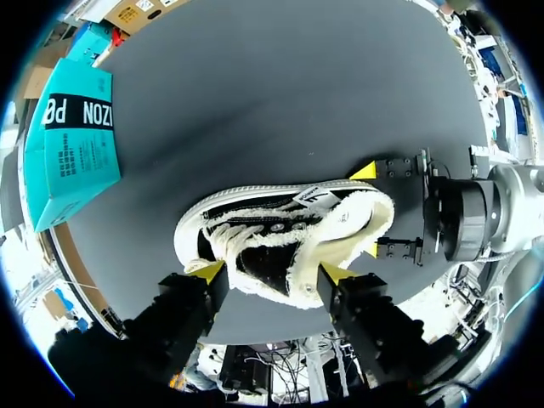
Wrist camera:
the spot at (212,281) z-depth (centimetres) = 8.8
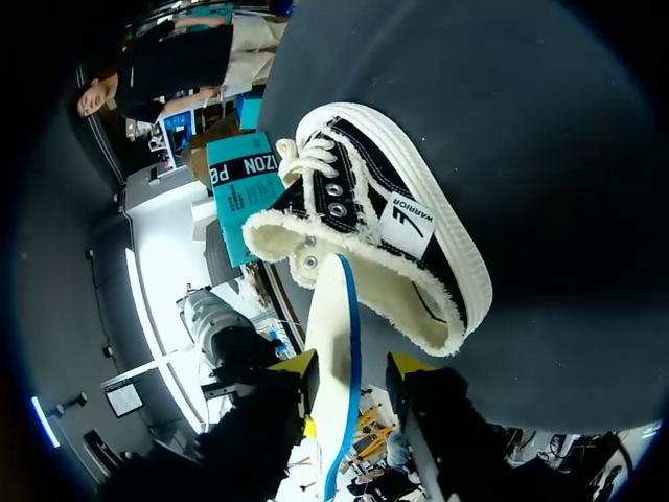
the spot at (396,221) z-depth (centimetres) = 13.2
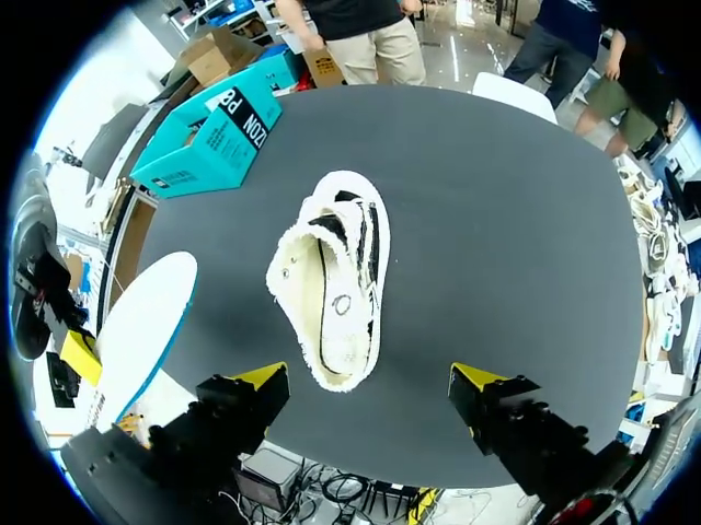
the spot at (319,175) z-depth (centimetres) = 33.2
